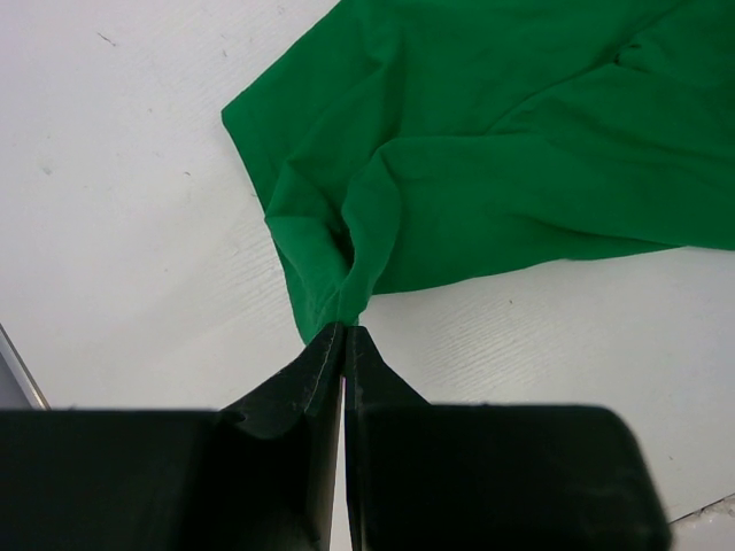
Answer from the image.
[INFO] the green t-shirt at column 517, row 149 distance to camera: 29.4 cm.
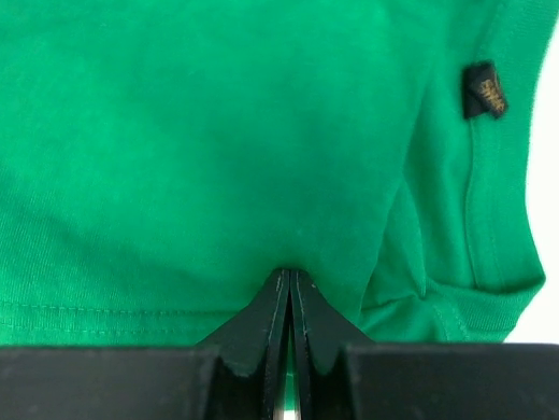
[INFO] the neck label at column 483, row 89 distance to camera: 13.6 cm.
